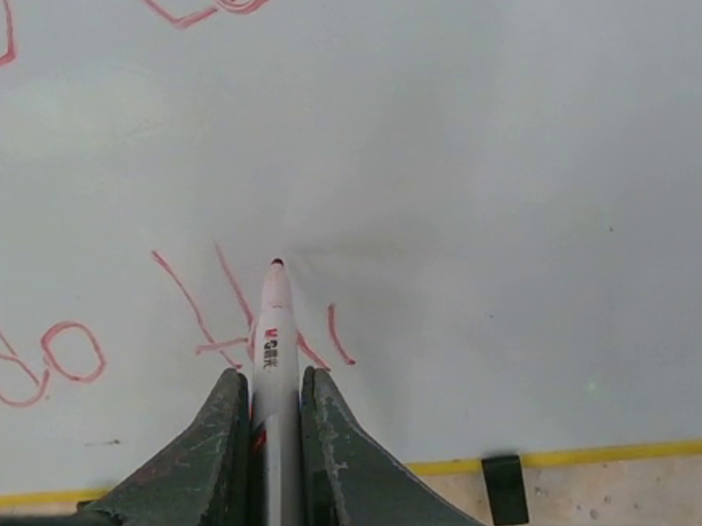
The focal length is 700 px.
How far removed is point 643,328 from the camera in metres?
0.22

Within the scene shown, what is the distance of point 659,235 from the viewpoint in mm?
200

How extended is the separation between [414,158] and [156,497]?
132mm

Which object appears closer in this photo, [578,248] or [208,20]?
[208,20]

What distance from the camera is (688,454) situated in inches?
9.75

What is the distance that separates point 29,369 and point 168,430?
55 mm

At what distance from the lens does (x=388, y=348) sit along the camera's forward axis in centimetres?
22.7

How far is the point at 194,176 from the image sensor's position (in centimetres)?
19.8

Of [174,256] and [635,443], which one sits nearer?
[174,256]

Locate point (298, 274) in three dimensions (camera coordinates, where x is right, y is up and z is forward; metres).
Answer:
(-0.016, -0.004, 0.214)

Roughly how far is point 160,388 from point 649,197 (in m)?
0.17

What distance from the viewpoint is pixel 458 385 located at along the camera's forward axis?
23.3cm

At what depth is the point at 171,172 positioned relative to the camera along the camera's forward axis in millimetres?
198

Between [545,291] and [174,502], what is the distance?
15.7cm

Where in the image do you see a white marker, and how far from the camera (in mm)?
(271, 335), 162 mm

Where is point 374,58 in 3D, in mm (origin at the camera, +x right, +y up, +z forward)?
(5, 51, 177)

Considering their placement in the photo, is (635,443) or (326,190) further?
(635,443)

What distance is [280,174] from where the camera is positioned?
0.20m
